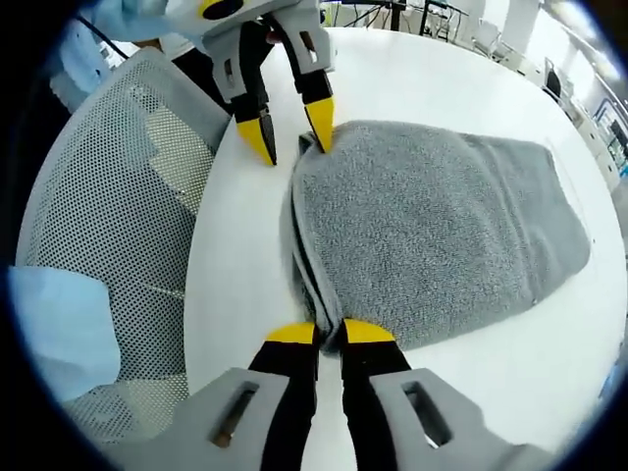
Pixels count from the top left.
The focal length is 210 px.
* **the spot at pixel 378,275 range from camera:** 12.0 cm
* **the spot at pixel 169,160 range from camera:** 16.0 cm
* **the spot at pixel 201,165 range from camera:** 19.4 cm
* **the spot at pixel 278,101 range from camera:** 21.8 cm
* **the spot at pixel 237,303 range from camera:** 13.1 cm
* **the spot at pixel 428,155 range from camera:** 15.4 cm
